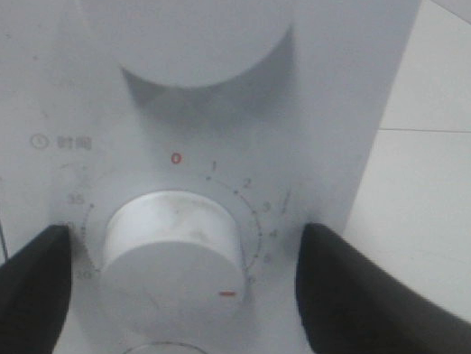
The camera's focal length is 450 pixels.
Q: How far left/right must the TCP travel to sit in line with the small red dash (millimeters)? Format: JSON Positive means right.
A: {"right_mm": 10}
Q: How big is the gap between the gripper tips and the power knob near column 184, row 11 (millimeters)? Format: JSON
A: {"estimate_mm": 68}
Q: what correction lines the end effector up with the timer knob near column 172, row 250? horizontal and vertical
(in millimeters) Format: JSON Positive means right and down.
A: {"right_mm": -3, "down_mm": -10}
